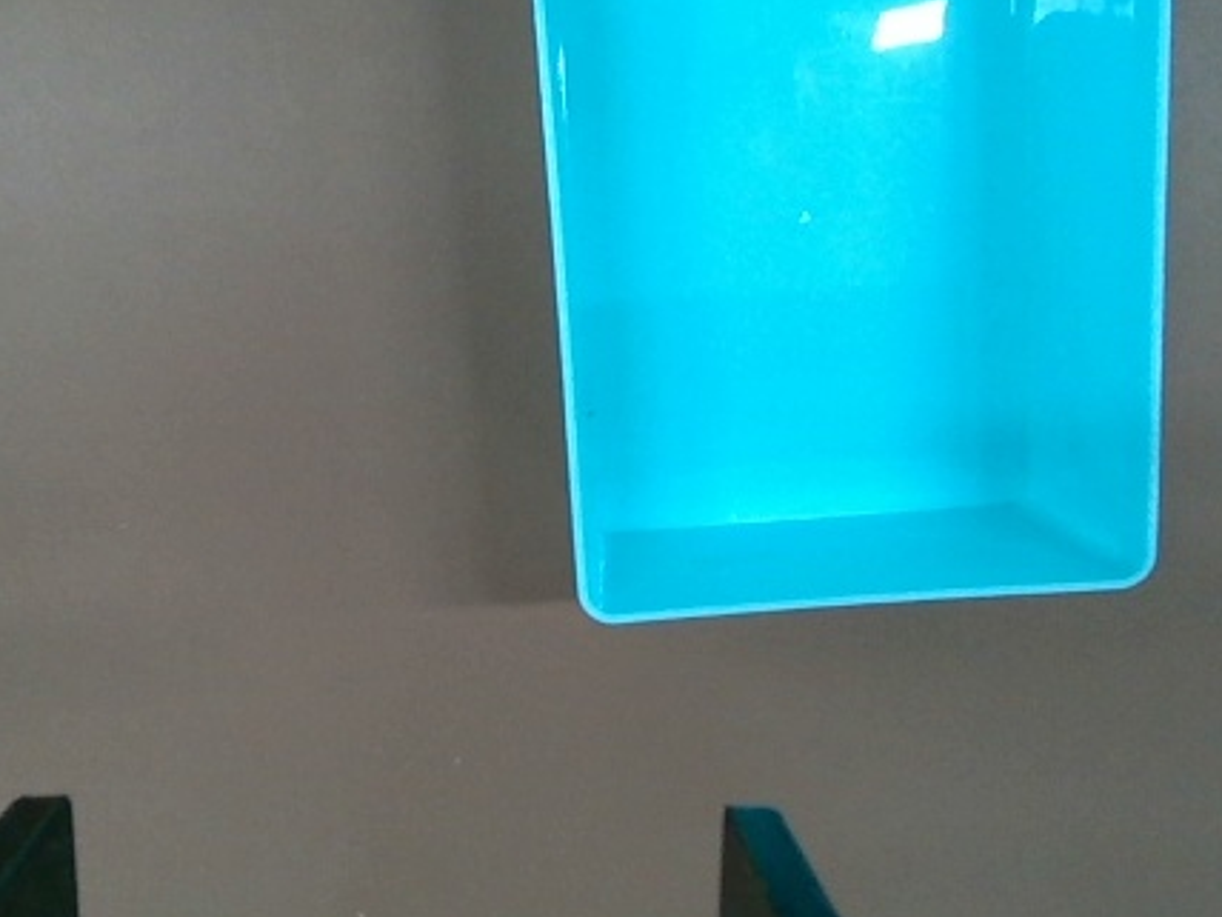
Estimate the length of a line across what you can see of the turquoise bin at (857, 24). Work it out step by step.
Actual span ≈ 25.6 cm
Edge pixels: (553, 211), (1163, 169)
Apparent span = √((1163 - 553)² + (211 - 169)²) = 611 px
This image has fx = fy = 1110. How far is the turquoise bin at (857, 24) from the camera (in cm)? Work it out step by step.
Distance from the camera = focal length × actual span / apparent span = 1110 × 25.6 / 611 = 46.5 cm
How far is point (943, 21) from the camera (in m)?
0.513
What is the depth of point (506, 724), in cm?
59.1
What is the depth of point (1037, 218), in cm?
51.4
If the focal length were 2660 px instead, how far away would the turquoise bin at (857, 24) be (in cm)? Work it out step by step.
Distance from the camera = focal length × actual span / apparent span = 2660 × 25.6 / 611 = 111.5 cm
